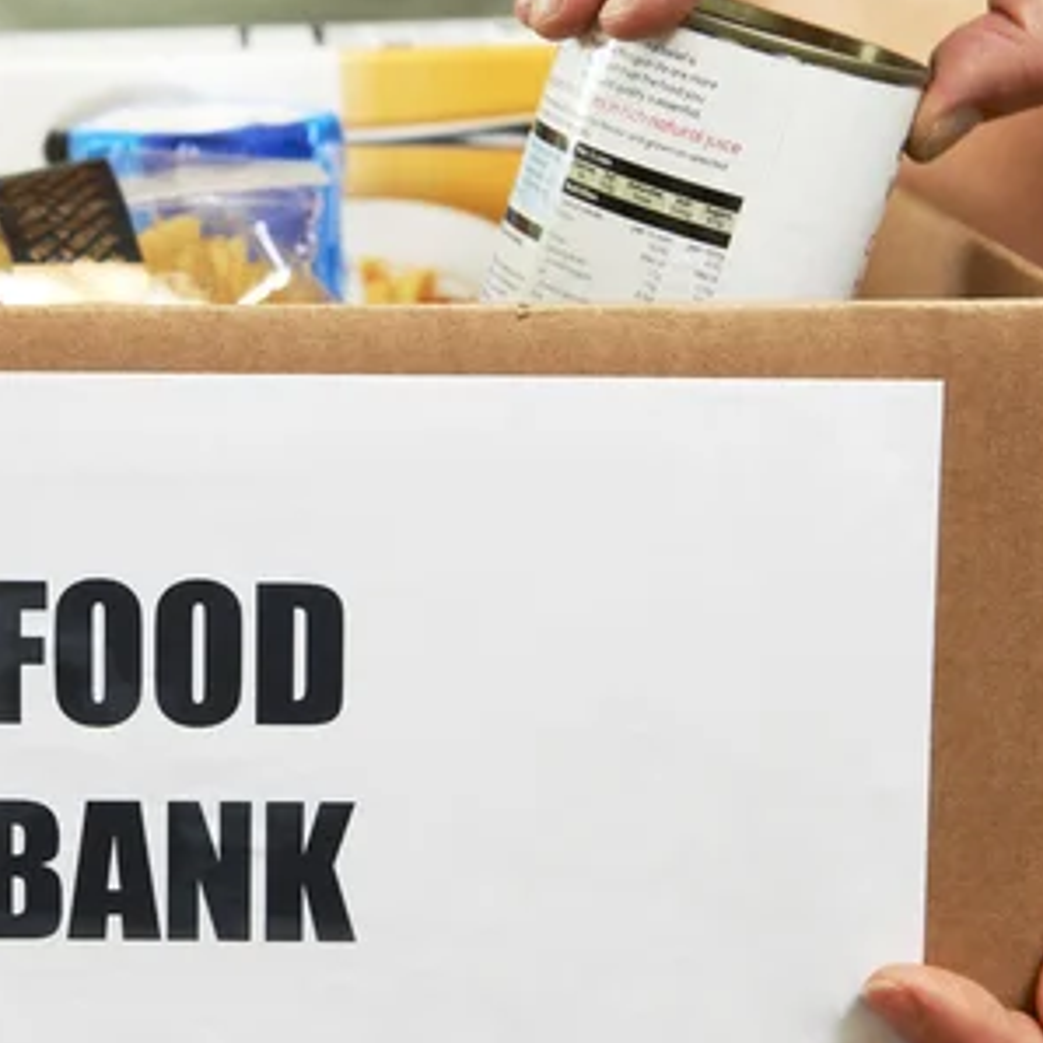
Operator: Are the camera and the can lid separated by more than 50 centimetres? Yes or no?
Robot: yes
Operator: Say how far the cardboard box @ column 862, row 341 is from the tin can @ column 708, row 166. Give it in cm. A rough figure will do.
Robot: About 6 centimetres apart.
Operator: Say the depth of the tin can. Give it in cm. A rough figure will do.
Robot: 70 centimetres.
Operator: Estimate how far from the lens the cardboard box is. Give it in cm. A rough figure will do.
Robot: Depth: 65 centimetres.
Operator: Looking at this photo, what's the depth of the surface at column 953, row 579 (cm)? A rough figure will do.
Robot: That's 66 centimetres.
